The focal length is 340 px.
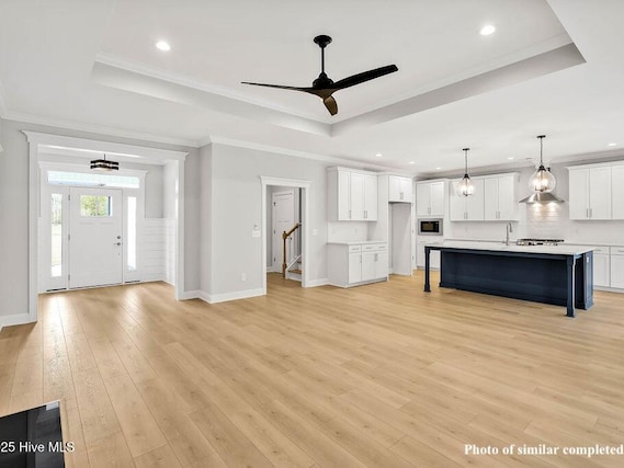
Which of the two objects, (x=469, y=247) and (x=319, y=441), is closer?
(x=319, y=441)

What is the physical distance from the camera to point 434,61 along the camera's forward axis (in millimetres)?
3522

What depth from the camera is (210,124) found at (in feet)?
16.2

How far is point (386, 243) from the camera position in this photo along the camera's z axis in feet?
26.0

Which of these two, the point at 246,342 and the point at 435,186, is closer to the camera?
the point at 246,342

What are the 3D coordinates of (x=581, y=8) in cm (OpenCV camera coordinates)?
(184, -154, 227)

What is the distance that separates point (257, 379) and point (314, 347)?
885 mm

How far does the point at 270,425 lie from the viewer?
7.47 ft

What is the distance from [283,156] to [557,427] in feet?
18.8

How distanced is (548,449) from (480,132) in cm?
445

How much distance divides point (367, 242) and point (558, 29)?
5.08 m

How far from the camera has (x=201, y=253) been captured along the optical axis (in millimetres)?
6174

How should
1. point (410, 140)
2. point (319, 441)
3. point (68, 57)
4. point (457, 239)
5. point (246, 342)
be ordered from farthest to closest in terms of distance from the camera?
point (457, 239) → point (410, 140) → point (246, 342) → point (68, 57) → point (319, 441)

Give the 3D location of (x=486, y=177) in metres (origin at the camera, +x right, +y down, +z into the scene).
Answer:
(4.36, -1.42, 8.38)

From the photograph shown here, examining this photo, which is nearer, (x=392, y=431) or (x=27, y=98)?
(x=392, y=431)

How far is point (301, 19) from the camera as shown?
9.26 feet

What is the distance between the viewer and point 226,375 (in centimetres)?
305

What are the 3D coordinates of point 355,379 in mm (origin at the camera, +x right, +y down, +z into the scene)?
(380, 1252, 2920)

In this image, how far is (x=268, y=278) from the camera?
839 centimetres

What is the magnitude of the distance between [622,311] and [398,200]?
4.67 meters

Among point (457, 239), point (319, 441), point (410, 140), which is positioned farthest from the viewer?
point (457, 239)

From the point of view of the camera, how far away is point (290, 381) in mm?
2903

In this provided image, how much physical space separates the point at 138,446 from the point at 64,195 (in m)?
6.68
